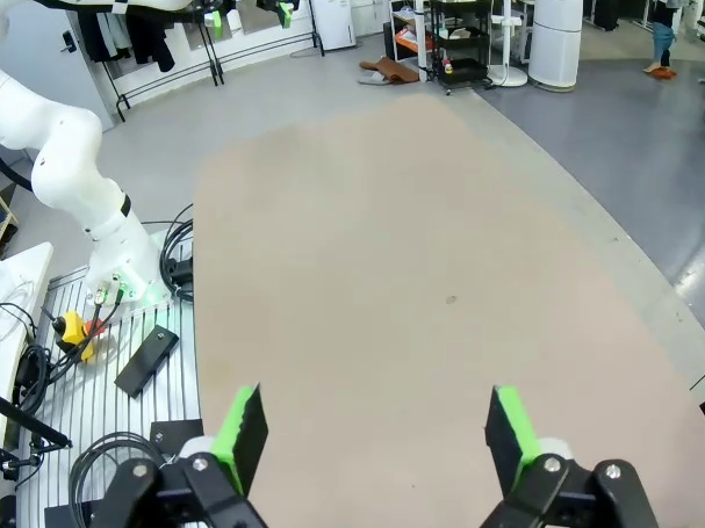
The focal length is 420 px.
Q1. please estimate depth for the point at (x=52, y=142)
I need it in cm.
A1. about 55.6 cm

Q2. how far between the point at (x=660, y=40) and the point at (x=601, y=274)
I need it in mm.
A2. about 4066 mm

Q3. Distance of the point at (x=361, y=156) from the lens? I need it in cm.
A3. about 80.6 cm

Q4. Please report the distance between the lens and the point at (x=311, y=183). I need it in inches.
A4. about 30.2 in

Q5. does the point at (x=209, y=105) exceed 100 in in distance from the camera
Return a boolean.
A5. true

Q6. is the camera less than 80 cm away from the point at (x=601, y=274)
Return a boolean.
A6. true

